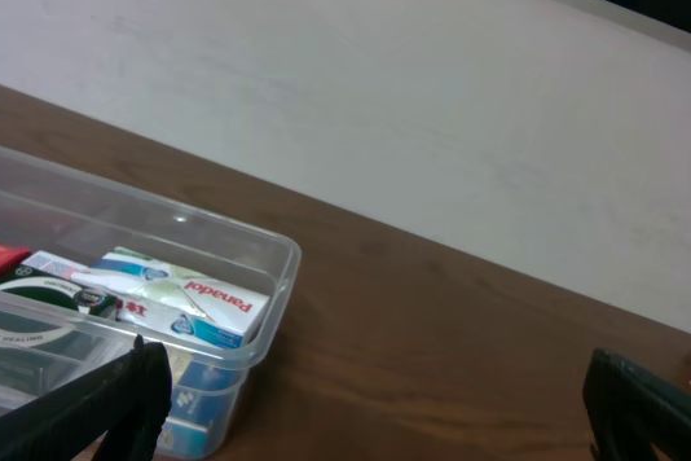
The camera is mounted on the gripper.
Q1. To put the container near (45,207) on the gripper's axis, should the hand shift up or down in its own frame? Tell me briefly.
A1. You'd move down.

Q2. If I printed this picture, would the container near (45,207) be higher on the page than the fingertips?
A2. Yes.

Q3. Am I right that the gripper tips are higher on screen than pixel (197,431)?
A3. Yes.

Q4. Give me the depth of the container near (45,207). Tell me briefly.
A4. Roughly 315 millimeters from the viewpoint.

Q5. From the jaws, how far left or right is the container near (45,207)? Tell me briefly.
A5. From here, 252 millimeters left.

